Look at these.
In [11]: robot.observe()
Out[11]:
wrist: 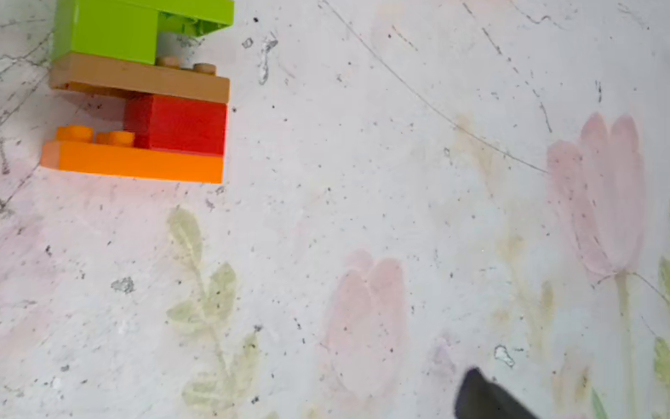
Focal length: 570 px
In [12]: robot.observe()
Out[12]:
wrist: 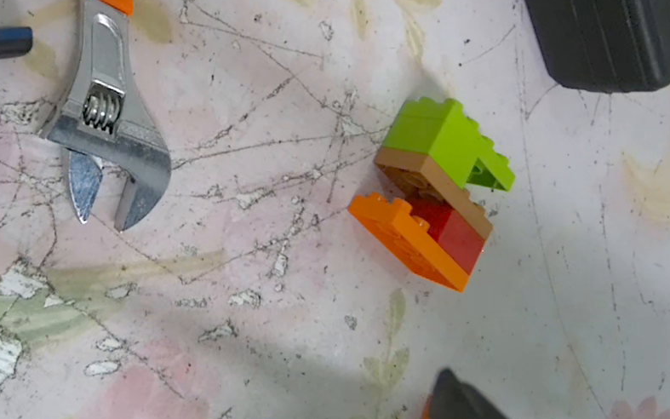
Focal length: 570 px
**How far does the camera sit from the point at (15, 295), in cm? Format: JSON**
{"estimate_cm": 21}

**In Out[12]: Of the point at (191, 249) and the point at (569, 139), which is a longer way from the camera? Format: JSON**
{"estimate": "point at (569, 139)"}

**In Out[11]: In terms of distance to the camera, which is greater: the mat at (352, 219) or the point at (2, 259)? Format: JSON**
{"estimate": "mat at (352, 219)"}

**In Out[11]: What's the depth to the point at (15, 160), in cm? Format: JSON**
{"estimate_cm": 19}

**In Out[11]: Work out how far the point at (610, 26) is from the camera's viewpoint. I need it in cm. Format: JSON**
{"estimate_cm": 43}

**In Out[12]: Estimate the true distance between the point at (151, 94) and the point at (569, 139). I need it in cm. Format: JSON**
{"estimate_cm": 31}

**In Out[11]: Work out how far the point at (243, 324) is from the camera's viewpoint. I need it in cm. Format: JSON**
{"estimate_cm": 27}

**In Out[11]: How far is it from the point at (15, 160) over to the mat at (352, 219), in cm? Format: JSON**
{"estimate_cm": 16}

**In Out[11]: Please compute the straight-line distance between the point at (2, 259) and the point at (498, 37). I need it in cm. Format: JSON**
{"estimate_cm": 30}

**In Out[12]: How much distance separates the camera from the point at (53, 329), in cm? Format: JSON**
{"estimate_cm": 22}

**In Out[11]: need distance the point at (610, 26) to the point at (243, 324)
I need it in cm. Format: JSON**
{"estimate_cm": 32}

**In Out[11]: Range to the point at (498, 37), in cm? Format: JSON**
{"estimate_cm": 36}

